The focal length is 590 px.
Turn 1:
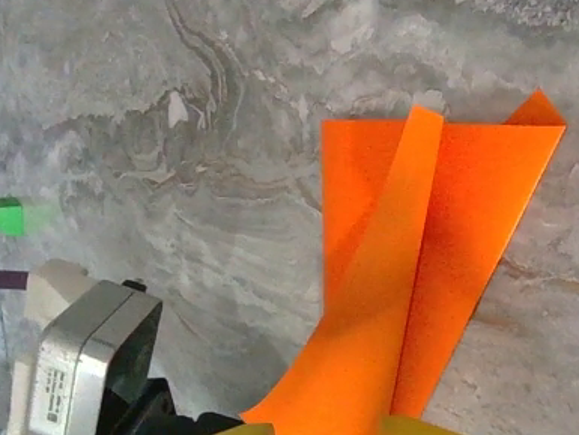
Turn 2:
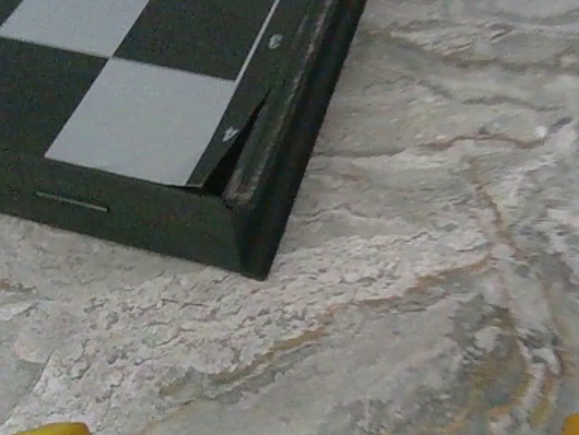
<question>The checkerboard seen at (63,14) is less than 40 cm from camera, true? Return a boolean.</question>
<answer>True</answer>
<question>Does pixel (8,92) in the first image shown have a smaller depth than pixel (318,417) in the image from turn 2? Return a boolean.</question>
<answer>False</answer>
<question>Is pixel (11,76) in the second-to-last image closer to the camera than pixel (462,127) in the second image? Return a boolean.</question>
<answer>False</answer>
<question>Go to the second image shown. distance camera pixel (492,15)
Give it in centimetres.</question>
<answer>24.8</answer>
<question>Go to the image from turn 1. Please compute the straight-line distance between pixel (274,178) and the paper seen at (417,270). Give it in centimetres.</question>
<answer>8.6</answer>
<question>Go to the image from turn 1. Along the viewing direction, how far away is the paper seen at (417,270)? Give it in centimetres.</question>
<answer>17.2</answer>
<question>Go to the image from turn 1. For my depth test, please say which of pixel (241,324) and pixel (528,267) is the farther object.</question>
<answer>pixel (241,324)</answer>
